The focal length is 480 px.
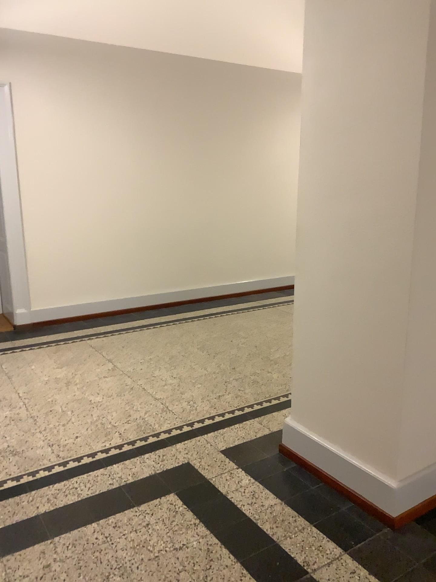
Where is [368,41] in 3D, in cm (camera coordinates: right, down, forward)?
(63, -101, 201)

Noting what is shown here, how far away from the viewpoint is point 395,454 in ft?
7.14

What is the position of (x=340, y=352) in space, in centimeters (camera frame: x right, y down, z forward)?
(60, 33, 235)

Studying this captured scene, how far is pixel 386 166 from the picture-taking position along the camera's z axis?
6.56 ft

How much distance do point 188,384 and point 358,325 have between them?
1.84m

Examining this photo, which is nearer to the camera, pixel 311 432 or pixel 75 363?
pixel 311 432

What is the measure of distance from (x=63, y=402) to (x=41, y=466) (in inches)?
31.7

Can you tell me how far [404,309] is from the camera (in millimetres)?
2000

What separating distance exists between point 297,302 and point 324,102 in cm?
99

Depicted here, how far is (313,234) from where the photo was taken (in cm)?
240

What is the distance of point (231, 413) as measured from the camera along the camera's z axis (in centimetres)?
324

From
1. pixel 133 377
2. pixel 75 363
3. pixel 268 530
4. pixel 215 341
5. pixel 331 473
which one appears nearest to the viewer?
pixel 268 530

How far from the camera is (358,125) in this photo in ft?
6.89

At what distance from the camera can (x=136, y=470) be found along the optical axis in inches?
102

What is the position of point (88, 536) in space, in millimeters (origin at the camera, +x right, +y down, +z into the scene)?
(-557, 1091, 2100)

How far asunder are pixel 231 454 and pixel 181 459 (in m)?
0.28

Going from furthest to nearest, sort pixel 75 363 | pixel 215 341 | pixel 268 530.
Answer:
pixel 215 341
pixel 75 363
pixel 268 530

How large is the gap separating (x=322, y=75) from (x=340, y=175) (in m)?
0.49

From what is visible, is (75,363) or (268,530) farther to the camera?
(75,363)

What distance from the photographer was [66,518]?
221 centimetres

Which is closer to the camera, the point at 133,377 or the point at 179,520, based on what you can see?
the point at 179,520

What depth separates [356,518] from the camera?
7.27 ft

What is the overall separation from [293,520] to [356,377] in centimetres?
71
